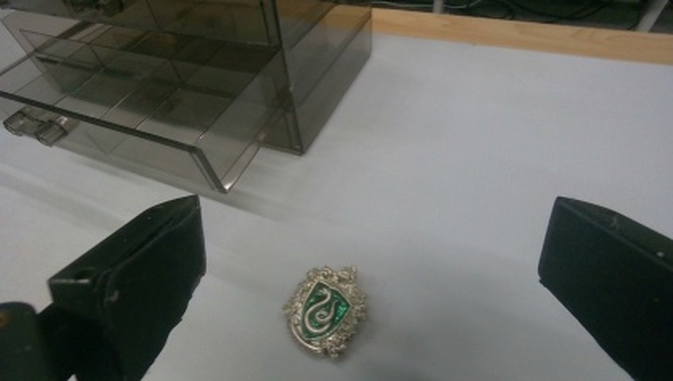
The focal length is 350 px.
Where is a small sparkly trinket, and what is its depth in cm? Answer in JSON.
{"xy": [326, 308], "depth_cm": 14.7}
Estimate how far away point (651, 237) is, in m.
0.07
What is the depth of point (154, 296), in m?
0.07
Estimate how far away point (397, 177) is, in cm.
20.5
